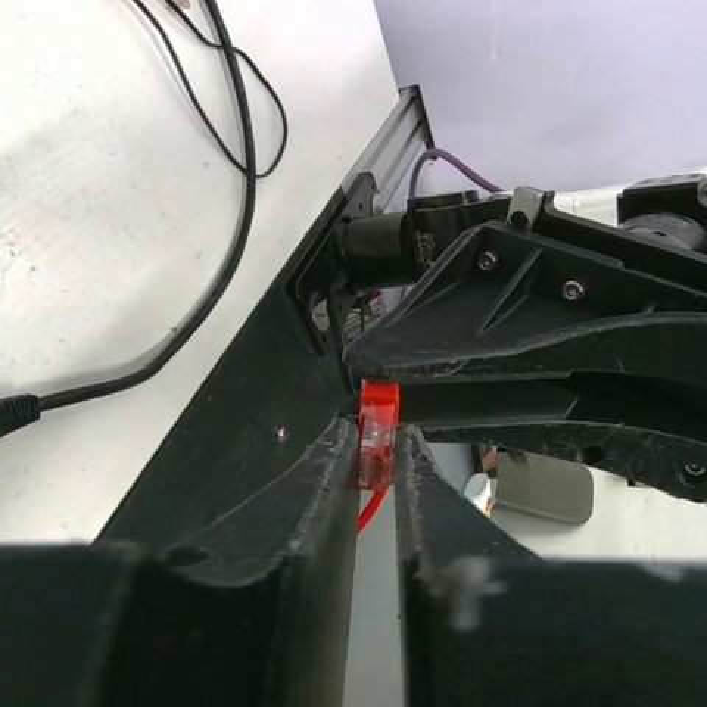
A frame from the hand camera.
**Is the black power lead at (8, 413) less than 23 cm from where the fingers end? True or false?**
true

